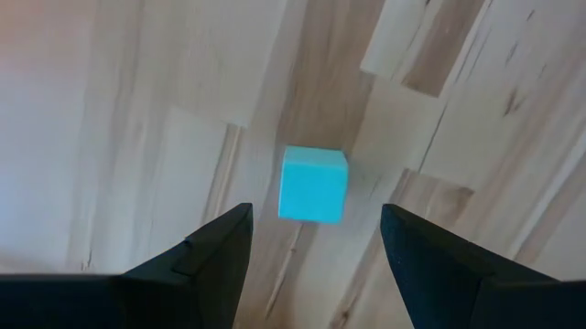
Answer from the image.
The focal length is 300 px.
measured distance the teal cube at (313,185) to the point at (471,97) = 9.7 cm
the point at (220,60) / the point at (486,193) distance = 16.5 cm
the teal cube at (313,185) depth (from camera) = 13.5 cm
